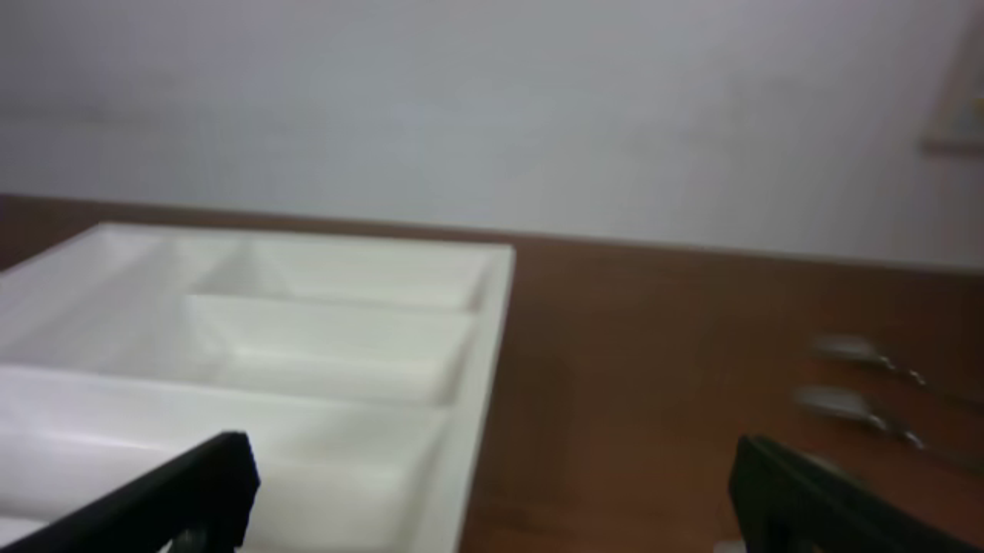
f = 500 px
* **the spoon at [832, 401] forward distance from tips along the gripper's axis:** 22 cm
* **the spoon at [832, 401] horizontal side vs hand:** Right
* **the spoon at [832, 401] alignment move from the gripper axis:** Right 25 cm; down 17 cm
